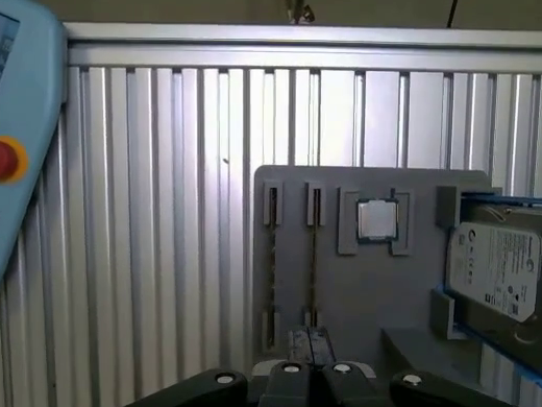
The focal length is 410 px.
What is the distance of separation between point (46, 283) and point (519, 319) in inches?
15.02

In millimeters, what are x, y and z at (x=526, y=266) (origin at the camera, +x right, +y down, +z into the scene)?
(161, 40, 253)

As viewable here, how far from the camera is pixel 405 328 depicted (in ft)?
1.201

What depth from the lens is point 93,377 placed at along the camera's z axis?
0.373 meters

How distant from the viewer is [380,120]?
1.199 feet

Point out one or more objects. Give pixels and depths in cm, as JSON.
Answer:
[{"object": "processor chip", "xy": [377, 220], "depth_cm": 35.0}, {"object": "hard drive", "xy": [511, 273], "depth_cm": 26.9}, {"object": "ram", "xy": [315, 268], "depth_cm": 35.9}]

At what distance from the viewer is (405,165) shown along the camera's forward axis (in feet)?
1.204

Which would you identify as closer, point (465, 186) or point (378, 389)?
point (378, 389)

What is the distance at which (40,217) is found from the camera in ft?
1.200

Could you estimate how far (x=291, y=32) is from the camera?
360mm

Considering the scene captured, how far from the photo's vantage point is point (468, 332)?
12.60 inches

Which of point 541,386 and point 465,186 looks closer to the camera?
point 541,386

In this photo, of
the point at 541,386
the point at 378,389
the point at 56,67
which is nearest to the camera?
the point at 378,389

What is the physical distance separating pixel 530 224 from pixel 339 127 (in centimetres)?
17.1

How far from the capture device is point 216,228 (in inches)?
14.47

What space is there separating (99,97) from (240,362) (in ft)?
0.874

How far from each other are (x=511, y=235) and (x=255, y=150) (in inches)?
8.24

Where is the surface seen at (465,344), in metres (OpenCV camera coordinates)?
(0.180, 0.131, 0.371)
